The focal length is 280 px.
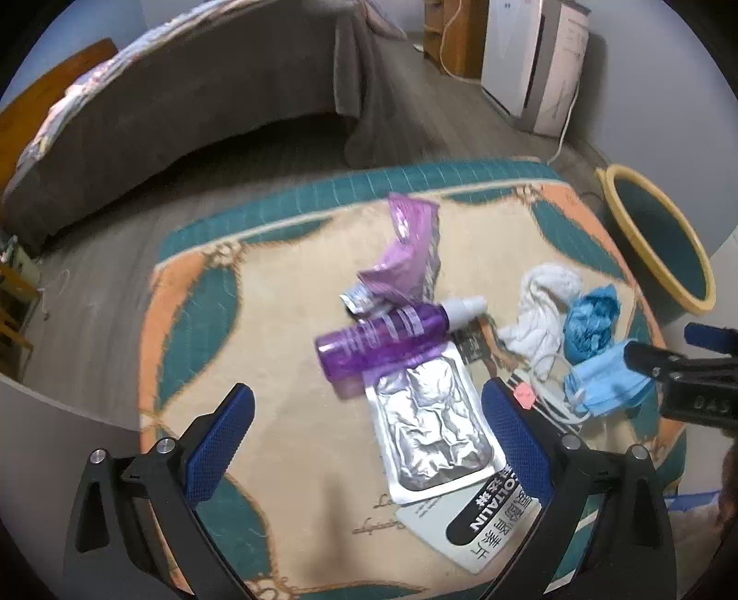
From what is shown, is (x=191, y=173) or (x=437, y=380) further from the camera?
(x=191, y=173)

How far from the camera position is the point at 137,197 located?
721mm

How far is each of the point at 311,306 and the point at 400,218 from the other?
111 mm

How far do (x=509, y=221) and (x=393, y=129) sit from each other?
27.47 inches

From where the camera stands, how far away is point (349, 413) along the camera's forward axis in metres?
0.182

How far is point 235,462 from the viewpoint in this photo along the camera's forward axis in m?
0.163

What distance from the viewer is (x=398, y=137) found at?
2.421 ft

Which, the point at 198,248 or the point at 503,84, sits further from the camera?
the point at 503,84

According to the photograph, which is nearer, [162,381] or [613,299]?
[613,299]

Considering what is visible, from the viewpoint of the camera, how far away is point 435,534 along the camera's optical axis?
122mm

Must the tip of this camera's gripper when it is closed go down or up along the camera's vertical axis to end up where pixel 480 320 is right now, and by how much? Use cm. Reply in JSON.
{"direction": "up", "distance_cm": 2.3}

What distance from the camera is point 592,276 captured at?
212 millimetres

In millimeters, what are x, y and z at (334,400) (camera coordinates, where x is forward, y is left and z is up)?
(187, 24, -66)

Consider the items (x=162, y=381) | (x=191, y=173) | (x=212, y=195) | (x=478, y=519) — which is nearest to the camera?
(x=478, y=519)

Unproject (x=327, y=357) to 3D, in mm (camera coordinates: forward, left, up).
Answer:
(171, 26, -32)

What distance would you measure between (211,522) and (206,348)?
0.469ft

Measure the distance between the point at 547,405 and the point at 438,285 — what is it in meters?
0.126

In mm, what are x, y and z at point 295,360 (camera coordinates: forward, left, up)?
(202, 54, -41)

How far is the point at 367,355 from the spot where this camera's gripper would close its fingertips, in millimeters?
44

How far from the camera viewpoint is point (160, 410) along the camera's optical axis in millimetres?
177

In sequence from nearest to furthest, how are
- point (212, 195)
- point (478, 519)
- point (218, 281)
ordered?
point (478, 519), point (218, 281), point (212, 195)

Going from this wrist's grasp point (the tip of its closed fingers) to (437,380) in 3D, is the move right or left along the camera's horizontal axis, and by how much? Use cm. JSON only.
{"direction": "right", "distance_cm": 4.4}

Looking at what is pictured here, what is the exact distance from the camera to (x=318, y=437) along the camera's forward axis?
0.175m

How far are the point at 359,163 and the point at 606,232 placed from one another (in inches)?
22.99

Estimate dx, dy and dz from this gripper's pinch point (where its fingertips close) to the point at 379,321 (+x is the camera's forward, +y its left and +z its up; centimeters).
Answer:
(5.2, -0.7, 2.4)

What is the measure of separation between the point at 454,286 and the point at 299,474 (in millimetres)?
183

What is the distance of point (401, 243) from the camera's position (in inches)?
8.78
